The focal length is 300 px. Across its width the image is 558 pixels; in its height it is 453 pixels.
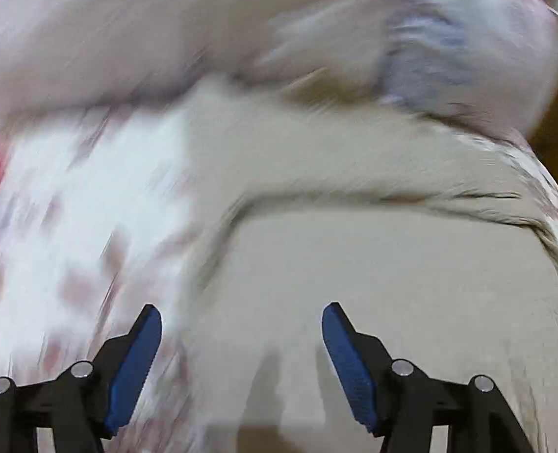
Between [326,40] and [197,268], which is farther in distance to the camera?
[326,40]

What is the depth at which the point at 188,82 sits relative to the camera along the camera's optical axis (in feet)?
1.119

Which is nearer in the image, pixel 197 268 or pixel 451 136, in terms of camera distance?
pixel 197 268

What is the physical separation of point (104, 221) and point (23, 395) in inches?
7.62

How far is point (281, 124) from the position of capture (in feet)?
1.111

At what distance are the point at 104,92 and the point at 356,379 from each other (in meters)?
0.385

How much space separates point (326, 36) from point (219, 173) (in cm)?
21.2

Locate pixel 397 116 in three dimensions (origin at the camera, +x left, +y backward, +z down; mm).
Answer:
(-187, -421, -171)

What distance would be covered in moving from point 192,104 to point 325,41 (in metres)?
0.178

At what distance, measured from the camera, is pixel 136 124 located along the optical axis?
0.298 metres

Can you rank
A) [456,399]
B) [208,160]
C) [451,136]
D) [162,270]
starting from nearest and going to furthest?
[456,399]
[162,270]
[208,160]
[451,136]

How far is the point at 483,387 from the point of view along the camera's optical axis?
0.065m

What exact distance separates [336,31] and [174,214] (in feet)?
0.920

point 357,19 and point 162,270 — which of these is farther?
point 357,19

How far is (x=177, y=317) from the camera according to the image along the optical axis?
18.4 centimetres

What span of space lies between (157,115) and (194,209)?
15.2cm

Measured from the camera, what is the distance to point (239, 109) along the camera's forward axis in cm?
33.7

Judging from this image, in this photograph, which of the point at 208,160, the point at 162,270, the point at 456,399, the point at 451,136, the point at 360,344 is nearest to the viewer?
the point at 456,399

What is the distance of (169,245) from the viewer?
218 mm

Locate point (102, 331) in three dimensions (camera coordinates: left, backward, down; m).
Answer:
(0.118, -0.169, 0.070)

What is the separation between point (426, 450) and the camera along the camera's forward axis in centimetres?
4.7

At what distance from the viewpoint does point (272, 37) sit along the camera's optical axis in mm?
297

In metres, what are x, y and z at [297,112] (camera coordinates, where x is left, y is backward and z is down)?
(-0.026, -0.358, -0.143)
